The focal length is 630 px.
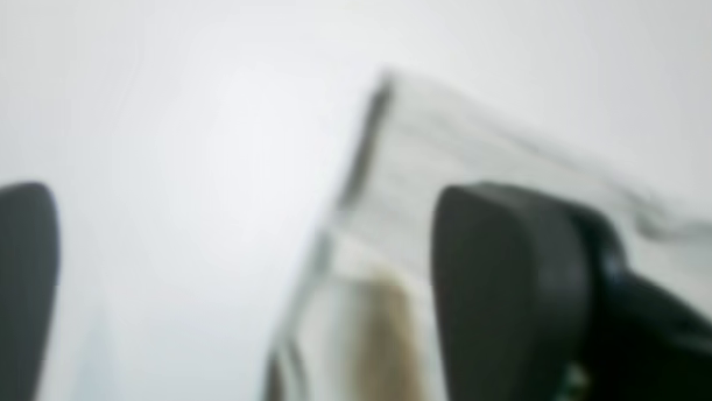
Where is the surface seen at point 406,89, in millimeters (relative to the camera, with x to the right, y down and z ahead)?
(11, -27, 166)

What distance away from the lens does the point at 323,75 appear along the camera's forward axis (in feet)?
0.528

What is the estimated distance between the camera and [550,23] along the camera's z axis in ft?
0.596

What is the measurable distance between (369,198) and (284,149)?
0.023 metres

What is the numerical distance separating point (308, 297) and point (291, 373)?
0.058 ft

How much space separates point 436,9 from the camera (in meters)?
0.174

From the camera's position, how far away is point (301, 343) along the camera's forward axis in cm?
14.1

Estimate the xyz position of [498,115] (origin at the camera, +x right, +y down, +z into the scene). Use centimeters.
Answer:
(3.4, -2.1, 17.0)

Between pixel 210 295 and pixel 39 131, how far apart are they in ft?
0.180

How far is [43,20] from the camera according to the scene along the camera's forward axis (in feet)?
0.479

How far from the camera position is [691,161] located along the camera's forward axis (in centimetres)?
18.1

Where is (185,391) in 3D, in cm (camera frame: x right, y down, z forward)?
(-3.7, 4.2, 13.1)

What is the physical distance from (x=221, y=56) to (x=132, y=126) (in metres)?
0.028

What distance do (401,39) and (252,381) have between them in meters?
0.093

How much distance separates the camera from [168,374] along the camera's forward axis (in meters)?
0.131

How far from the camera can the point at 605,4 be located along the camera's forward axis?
0.188 metres

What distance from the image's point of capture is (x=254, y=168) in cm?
15.0

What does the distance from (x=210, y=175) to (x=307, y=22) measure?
0.155 ft
